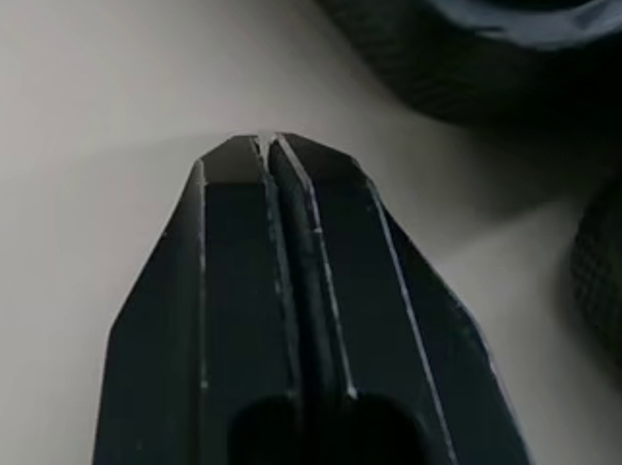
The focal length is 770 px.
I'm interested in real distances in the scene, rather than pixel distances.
The estimated distance from the spot at (150, 175) to the spot at (167, 14) is 24 millimetres.
The estimated distance from the spot at (351, 248) to the spot at (72, 148) is 48 millimetres.
The estimated distance from the spot at (491, 394) to the spot at (204, 119) is 54 millimetres.
Along the camera's viewing axis, the spot at (204, 119) is 99 millimetres out.
